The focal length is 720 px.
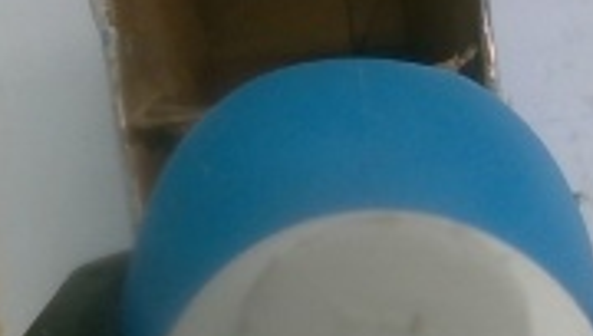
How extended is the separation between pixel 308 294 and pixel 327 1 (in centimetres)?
32.0

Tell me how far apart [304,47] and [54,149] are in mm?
143

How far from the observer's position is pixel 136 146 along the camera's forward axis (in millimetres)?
209

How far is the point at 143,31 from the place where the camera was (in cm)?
23.3

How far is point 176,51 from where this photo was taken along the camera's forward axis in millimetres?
275

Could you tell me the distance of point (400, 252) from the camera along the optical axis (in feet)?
0.223

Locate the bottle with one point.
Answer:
(364, 169)

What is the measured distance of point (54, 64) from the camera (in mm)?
386

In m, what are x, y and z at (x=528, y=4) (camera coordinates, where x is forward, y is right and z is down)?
(0.369, 0.114, -0.079)

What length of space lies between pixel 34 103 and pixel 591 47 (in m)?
0.287

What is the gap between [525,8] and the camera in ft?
1.210

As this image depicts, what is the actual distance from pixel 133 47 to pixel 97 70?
0.175 meters

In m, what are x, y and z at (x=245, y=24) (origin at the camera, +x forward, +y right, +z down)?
(0.371, -0.026, -0.071)

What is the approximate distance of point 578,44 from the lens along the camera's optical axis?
1.200 ft

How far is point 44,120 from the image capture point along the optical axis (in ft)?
1.262
